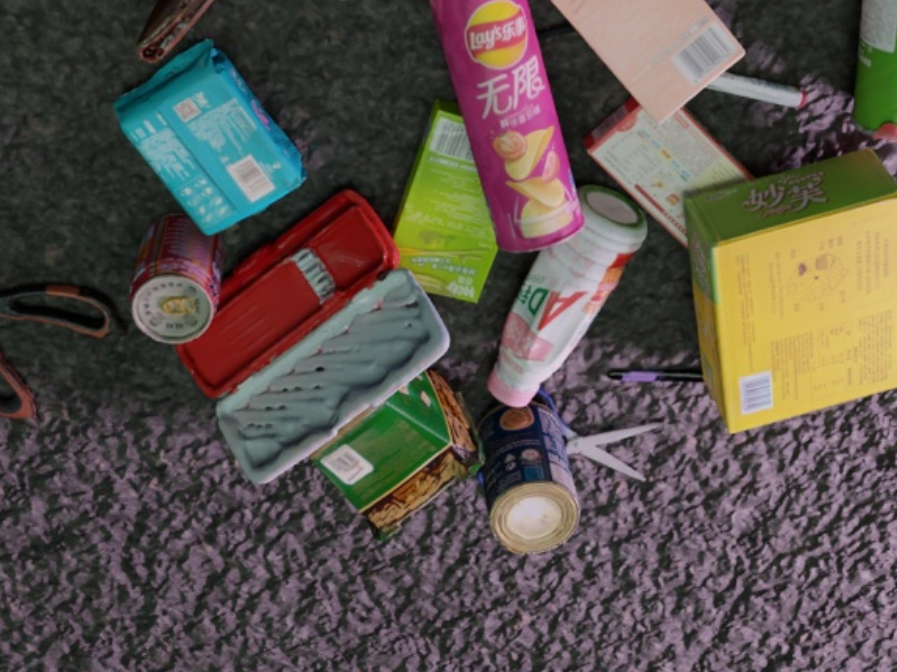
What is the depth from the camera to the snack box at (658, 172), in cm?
112.8
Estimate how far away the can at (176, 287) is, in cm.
109.4
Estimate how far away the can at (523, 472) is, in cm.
118.7
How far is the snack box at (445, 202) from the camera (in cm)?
112.3
